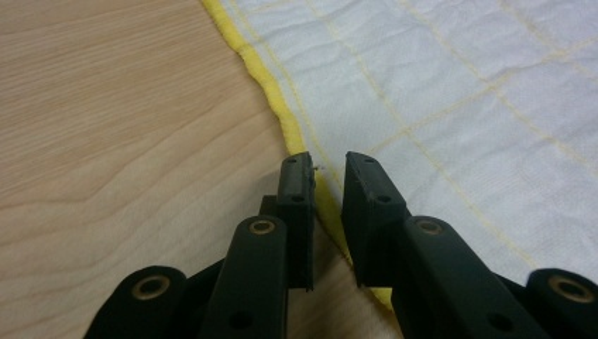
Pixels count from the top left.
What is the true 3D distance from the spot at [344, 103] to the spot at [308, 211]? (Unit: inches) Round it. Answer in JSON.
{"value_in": 3}
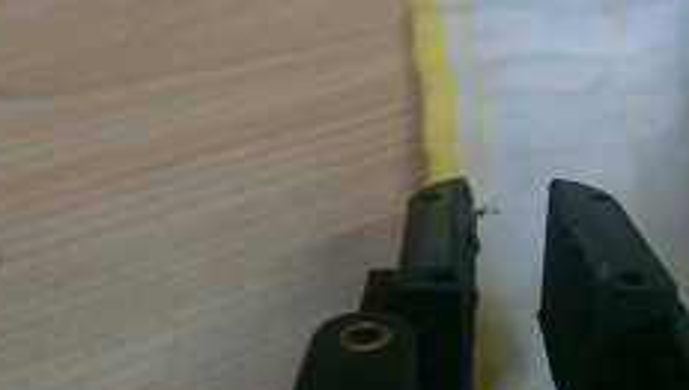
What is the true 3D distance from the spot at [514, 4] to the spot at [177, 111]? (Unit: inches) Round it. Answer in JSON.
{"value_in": 3}
